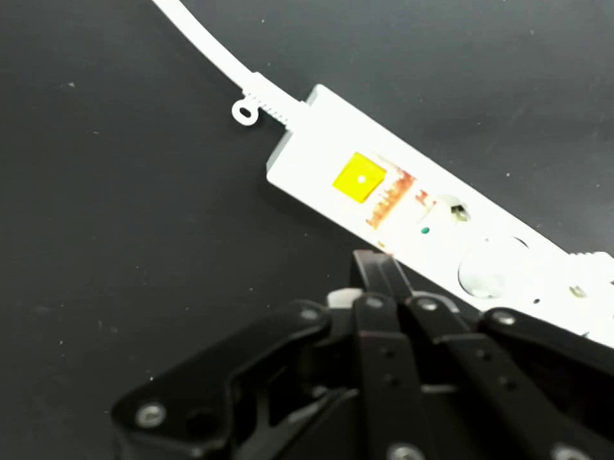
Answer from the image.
Between the adaptor seen at (320, 144) and the surface at (336, 206), what's the distance?
Options: 3 cm | 2 cm | 7 cm
3 cm

Relative to the camera, is the surface at (524, 391) farther off than the surface at (135, 75)?
Options: No | Yes
No

What's the depth to the surface at (234, 51)?
Options: 48 cm | 97 cm | 24 cm | 196 cm
24 cm

Determine the distance from the surface at (135, 75) to the surface at (524, 391).
Options: 45 cm | 23 cm
23 cm

How far is the surface at (192, 210) from me, looking through this camera?
Options: 27 cm | 15 cm
27 cm

Estimate the real-world distance between the surface at (401, 174) and the surface at (192, 210).
Options: 7 cm | 12 cm | 4 cm
12 cm

